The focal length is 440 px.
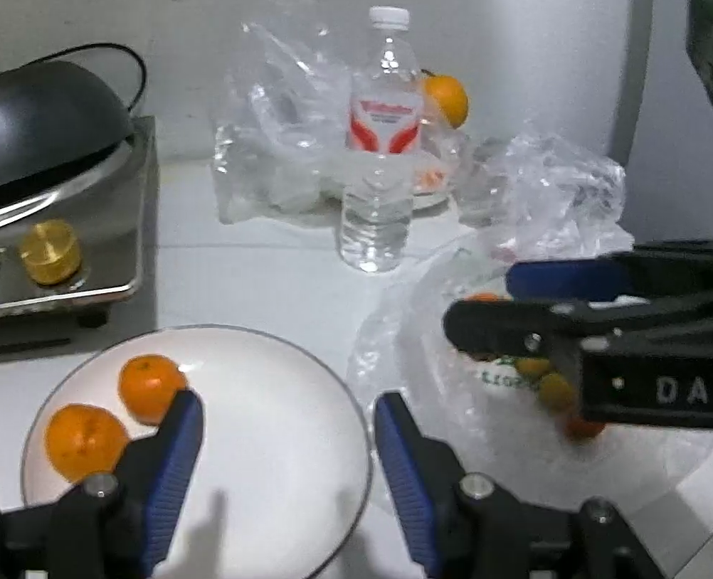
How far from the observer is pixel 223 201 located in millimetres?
445

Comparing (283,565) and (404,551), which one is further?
(404,551)

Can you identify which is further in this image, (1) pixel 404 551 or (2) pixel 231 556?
(1) pixel 404 551

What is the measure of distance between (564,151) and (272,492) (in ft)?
1.224

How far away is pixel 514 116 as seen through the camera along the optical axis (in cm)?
77.8

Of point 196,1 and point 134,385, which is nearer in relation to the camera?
point 134,385

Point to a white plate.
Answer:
(288, 404)

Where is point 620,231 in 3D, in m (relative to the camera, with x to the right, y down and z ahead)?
(0.277, -0.059, 0.390)

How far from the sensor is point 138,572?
0.186 feet

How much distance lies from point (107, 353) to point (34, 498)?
104 mm

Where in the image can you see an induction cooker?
(18, 262)

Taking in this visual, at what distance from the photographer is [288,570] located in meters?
0.155

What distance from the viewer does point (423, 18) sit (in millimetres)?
616

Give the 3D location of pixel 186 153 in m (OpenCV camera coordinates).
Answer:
(-0.260, -0.214, 0.618)

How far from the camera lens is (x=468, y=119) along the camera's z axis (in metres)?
0.752

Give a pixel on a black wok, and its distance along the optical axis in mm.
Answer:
[18, 126], 281 mm

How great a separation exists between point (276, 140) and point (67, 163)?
20.0cm

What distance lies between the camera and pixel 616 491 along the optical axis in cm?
21.8

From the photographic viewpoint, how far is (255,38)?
1.160 feet

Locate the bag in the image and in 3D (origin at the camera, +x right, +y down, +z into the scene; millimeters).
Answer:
(402, 347), at (30, 37, 277)

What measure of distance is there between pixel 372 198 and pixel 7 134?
33.1 centimetres
